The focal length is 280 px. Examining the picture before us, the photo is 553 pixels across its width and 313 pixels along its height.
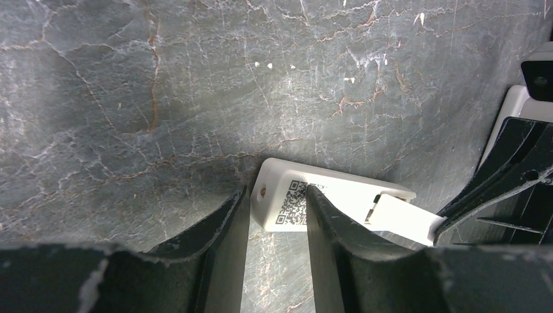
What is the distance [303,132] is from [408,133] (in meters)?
0.11

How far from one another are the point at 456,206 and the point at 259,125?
0.16 metres

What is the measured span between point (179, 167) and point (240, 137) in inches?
1.27

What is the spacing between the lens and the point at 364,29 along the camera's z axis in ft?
0.53

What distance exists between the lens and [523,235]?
0.674 feet

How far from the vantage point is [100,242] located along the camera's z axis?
0.12 m

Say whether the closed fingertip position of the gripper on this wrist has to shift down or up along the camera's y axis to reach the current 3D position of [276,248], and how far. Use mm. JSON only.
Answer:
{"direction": "down", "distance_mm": 42}

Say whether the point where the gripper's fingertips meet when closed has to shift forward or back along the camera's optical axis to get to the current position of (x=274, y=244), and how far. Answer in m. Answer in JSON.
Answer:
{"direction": "forward", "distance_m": 0.033}

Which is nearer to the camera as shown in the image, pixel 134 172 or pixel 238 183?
pixel 134 172

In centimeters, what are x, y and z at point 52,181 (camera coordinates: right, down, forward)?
(-8.3, 0.9, 10.1)

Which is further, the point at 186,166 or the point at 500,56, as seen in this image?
the point at 500,56

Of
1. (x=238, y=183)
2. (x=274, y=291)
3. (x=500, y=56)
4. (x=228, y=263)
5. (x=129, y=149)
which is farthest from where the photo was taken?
(x=500, y=56)

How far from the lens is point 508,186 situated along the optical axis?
0.20 m

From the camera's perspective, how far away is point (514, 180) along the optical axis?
19.8 centimetres

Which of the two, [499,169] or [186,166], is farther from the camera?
[499,169]

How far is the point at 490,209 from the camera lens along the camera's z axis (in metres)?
0.20

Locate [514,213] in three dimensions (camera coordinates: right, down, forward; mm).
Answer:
(173, 42, 207)

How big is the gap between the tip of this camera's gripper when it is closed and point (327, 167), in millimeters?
50

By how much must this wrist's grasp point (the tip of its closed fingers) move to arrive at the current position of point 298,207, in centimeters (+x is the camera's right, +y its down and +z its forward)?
(1.1, 0.8, 0.1)

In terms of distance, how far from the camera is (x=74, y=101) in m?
0.10

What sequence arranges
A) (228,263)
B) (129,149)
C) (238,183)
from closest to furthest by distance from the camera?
(228,263), (129,149), (238,183)

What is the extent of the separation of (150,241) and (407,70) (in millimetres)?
194

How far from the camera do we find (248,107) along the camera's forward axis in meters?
0.14

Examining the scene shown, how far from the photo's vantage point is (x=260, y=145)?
14.9 centimetres

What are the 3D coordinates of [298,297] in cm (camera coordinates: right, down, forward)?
(1.4, 11.0, 22.0)

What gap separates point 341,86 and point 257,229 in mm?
99
